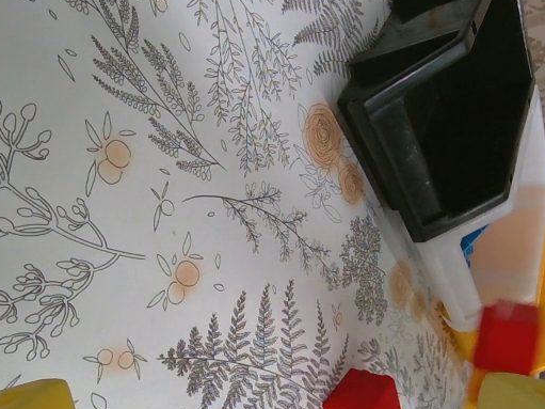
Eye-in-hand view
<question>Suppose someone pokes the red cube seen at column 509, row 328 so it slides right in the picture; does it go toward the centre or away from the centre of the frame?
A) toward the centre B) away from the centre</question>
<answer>B</answer>
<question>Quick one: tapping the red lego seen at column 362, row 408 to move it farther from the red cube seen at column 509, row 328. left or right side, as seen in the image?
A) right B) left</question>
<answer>A</answer>
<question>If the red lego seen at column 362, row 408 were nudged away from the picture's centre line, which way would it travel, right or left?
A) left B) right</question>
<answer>B</answer>
